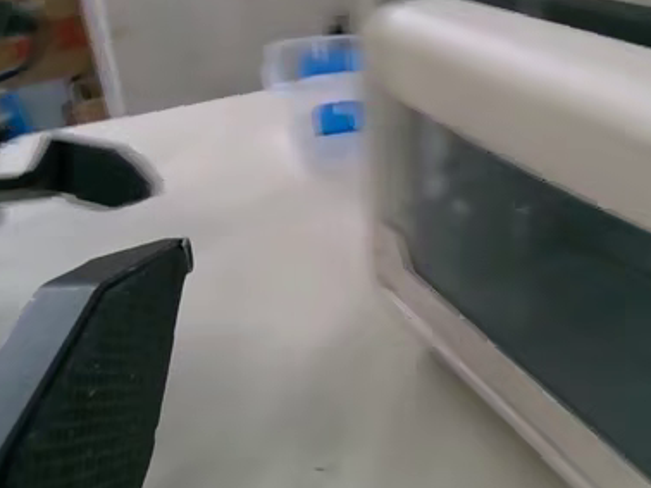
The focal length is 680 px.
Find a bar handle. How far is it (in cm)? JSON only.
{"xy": [629, 114], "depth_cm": 14.3}
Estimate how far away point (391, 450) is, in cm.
28.5
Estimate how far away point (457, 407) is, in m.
0.304
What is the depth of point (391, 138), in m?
0.276
